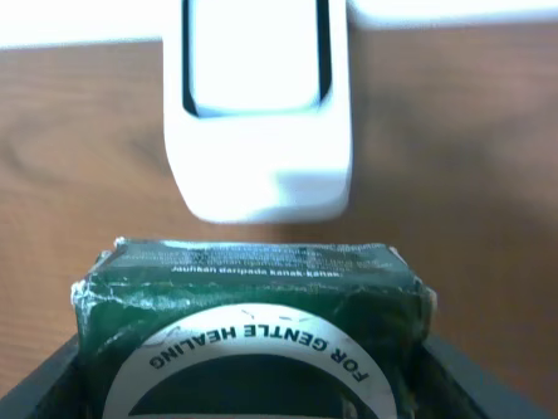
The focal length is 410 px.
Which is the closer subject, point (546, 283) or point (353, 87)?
point (546, 283)

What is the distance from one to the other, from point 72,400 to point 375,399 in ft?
0.170

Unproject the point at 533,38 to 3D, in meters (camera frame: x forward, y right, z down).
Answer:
(0.284, 0.166, -0.112)

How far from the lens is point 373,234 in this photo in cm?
23.8

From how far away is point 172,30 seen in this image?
195 mm

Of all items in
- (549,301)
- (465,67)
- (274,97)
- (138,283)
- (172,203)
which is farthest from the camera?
(465,67)

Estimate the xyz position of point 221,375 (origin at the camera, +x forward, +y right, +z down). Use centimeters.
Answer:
(7.0, -1.0, 2.9)

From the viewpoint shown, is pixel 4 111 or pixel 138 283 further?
pixel 4 111

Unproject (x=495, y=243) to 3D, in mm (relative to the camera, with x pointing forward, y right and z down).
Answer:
(232, 116, 18)

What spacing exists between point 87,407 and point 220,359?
0.025 meters

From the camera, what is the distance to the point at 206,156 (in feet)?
0.603

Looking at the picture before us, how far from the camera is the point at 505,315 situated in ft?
0.715

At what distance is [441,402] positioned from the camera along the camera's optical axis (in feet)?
0.209

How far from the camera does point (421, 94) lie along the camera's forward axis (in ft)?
0.898

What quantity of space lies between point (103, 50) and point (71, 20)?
0.116 feet

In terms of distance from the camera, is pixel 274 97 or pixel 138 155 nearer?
pixel 274 97

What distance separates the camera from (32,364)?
0.727ft

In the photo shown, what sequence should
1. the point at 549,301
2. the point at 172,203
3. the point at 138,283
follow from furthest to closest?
the point at 172,203
the point at 549,301
the point at 138,283

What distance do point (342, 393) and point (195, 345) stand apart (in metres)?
0.027

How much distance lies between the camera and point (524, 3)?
0.927 feet

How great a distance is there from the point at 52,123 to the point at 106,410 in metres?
0.277

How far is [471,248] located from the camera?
23.2 cm

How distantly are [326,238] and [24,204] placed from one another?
0.203 metres
